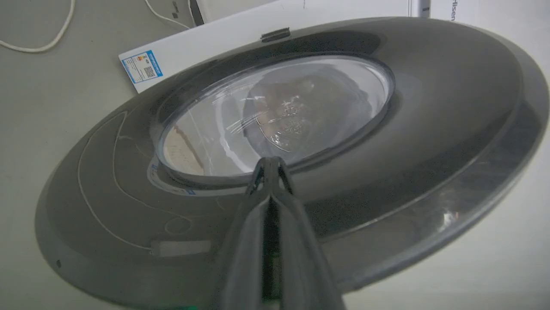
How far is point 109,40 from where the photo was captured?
1.871 feet

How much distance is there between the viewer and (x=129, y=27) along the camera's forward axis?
0.627 meters

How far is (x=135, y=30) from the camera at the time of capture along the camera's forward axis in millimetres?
647

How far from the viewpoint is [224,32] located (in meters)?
0.568

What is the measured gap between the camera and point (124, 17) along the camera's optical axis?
2.023 feet

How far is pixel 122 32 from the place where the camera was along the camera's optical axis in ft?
1.988

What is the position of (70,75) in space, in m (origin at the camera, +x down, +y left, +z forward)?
(-0.179, 0.488, 0.477)

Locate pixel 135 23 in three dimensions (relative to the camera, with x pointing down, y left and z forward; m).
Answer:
(-0.407, 0.443, 0.649)

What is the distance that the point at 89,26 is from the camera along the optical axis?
0.522m

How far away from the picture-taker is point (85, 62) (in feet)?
1.676

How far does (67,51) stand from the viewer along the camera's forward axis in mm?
472
